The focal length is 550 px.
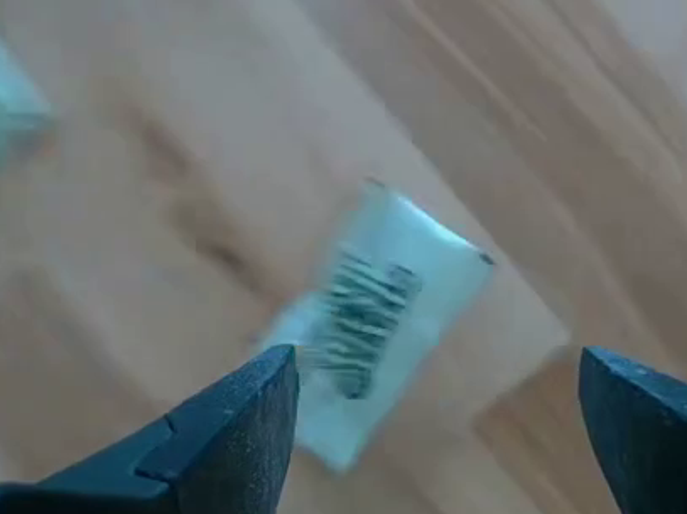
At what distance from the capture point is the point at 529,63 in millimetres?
124

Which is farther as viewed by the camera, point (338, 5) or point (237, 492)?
point (338, 5)

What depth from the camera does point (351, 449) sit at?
13.0 cm

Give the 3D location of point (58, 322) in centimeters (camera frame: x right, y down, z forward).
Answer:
(-7.0, 1.6, 14.2)

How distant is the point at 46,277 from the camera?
0.142 meters

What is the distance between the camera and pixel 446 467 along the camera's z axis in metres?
0.127

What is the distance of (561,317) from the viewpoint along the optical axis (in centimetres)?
12.3

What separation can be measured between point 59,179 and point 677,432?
14.2cm

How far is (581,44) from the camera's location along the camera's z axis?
0.123 metres

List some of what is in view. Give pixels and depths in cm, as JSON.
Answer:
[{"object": "packet", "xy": [372, 319], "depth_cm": 12.8}]

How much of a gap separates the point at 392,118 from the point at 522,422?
0.255 ft

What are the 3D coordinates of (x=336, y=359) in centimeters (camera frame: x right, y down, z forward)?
(-0.1, 2.4, 13.0)

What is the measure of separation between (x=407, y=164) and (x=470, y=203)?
0.057ft

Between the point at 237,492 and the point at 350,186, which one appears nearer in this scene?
the point at 237,492

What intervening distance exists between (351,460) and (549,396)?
0.161 feet

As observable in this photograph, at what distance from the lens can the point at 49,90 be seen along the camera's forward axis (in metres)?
0.142

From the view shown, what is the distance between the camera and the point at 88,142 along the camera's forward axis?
0.461 feet
